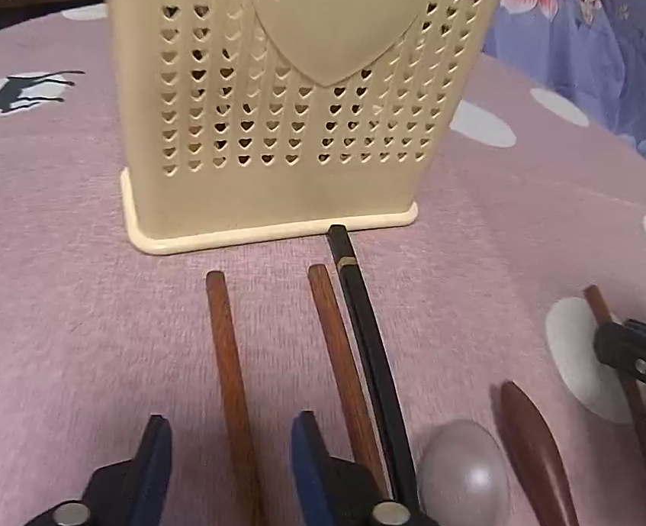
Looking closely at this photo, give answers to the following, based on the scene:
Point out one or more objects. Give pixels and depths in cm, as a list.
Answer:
- brown chopstick (236, 406): 13.8 cm
- cream utensil holder (293, 47): 13.5 cm

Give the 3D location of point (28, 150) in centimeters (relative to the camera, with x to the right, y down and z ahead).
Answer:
(-15.5, -6.6, 21.2)

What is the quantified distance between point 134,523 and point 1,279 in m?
0.134

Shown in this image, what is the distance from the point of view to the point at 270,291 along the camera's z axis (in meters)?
0.176

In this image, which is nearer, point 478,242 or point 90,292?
point 90,292

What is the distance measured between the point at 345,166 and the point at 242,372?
89mm

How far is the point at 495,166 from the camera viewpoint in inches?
11.39

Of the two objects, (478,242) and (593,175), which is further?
(593,175)

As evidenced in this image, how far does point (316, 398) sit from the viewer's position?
5.85 inches

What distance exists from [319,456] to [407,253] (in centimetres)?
13.0

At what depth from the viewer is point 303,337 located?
0.164 m

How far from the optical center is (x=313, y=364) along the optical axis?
157 millimetres

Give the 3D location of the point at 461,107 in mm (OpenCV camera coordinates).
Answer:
(112, -122, 346)

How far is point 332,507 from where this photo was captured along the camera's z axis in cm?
7.6

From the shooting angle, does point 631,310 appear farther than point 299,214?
Yes

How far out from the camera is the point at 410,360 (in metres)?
0.167

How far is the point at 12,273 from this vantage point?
155mm

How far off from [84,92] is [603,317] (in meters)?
0.331
